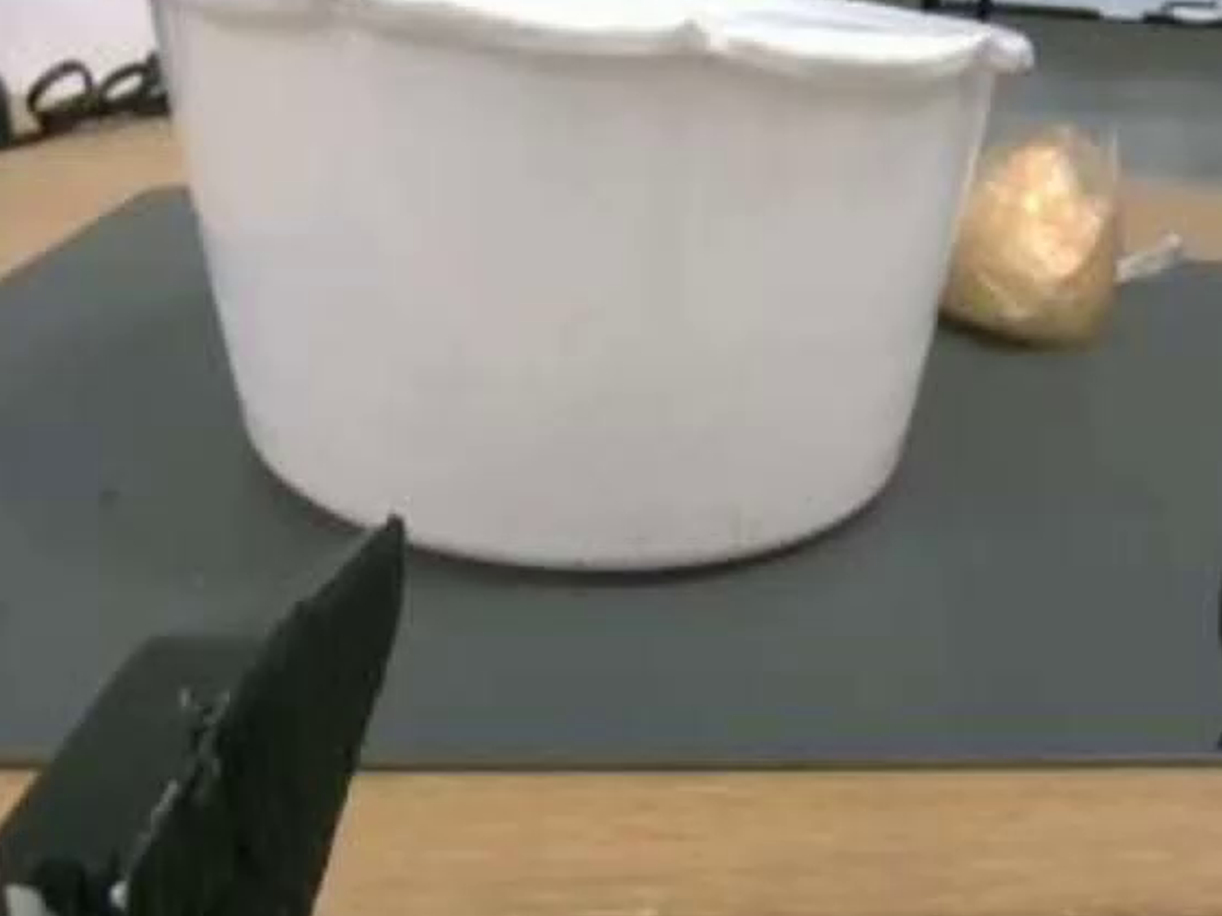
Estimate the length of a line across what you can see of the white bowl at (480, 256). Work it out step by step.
True size ≈ 18.4 cm
Opposite edges: (201, 224), (935, 309)
Apparent size = √((935 - 201)² + (309 - 224)²) = 739 px
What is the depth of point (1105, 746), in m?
0.24
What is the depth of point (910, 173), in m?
0.25
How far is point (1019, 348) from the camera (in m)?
0.45
